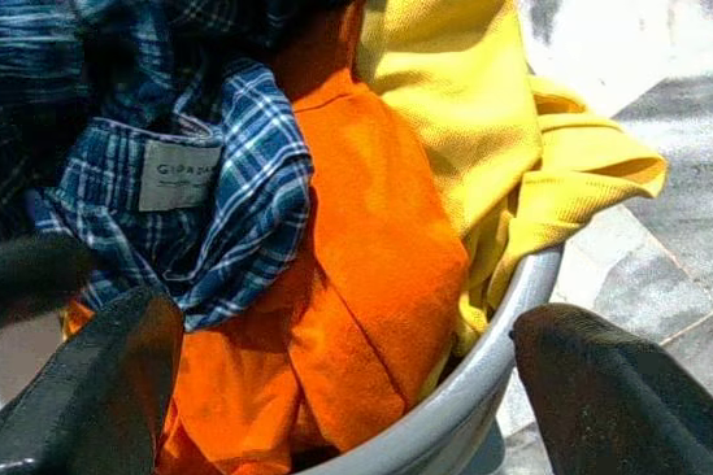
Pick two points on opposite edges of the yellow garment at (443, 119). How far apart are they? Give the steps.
Real span ≈ 12.7 cm
Edge pixels: (363, 24), (549, 245)
Span in the image = √((549 − 363)² + (245 − 24)²) = 289 px
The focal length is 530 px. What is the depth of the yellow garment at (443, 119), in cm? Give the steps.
Depth = focal length × real span / span in the image = 530 × 12.7 / 289 = 23.3 cm
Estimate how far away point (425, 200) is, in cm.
22.3
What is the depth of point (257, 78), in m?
0.218
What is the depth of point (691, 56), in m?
0.878
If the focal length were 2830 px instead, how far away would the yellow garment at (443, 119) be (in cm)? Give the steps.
Depth = focal length × real span / span in the image = 2830 × 12.7 / 289 = 124.4 cm
